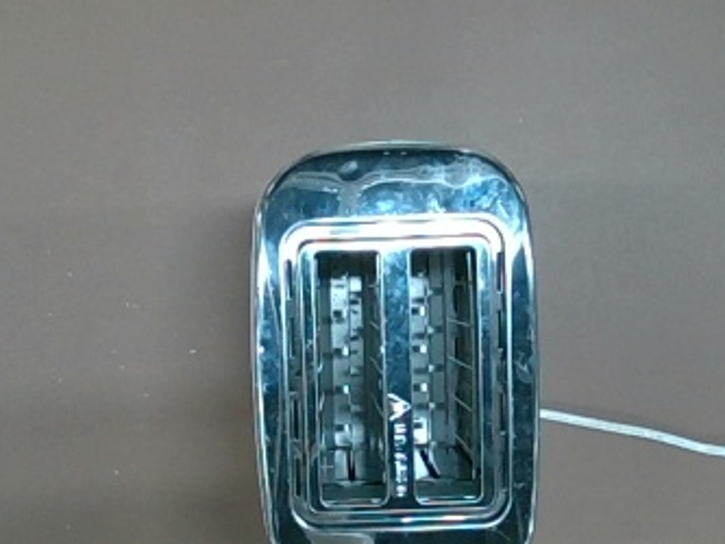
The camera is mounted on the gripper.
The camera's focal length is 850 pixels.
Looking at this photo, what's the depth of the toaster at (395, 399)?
I'd estimate 45.4 centimeters.
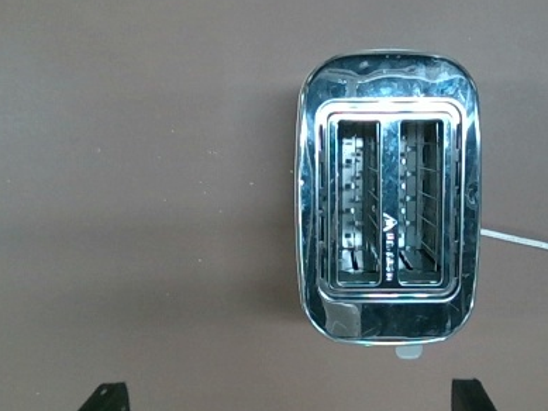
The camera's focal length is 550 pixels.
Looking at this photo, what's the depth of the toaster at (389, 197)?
I'd estimate 44.7 centimeters.
